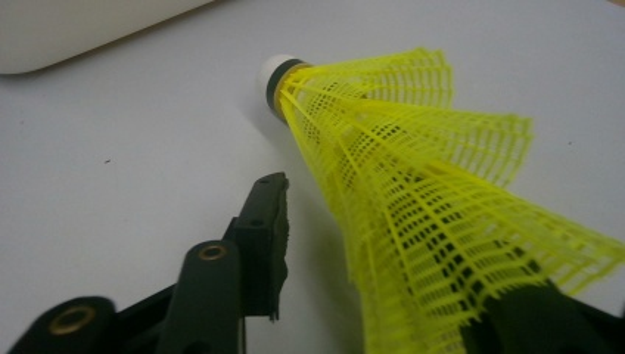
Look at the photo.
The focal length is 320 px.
Of the cork at column 273, row 78 and the spot at column 553, row 58, the camera is farther from the spot at column 553, row 58.
The real-world distance between the cork at column 273, row 78 and the spot at column 553, row 58 is approximately 0.165 m.
Taking depth into account, the spot at column 515, row 189 and the spot at column 431, row 292 are 0.095 m apart.
Between the spot at column 431, row 292 and the spot at column 299, row 70, the one that comes first in depth is the spot at column 431, row 292.
The camera sees the spot at column 515, row 189 at a depth of 0.131 m.
Between the spot at column 139, row 53 and the spot at column 89, row 276, the one that comes first in depth is the spot at column 89, row 276.
By my estimate, the spot at column 67, row 71 is 0.174 m from the camera.
